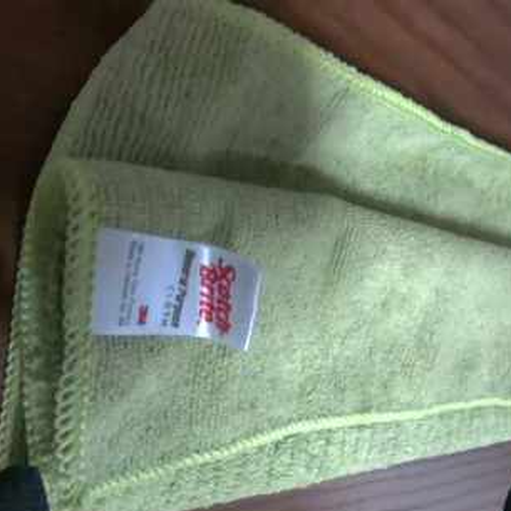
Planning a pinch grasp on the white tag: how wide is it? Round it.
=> 0.02m
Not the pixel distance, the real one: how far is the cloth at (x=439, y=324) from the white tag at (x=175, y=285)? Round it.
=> 0.12m
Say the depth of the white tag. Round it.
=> 0.12m
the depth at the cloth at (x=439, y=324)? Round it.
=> 0.20m
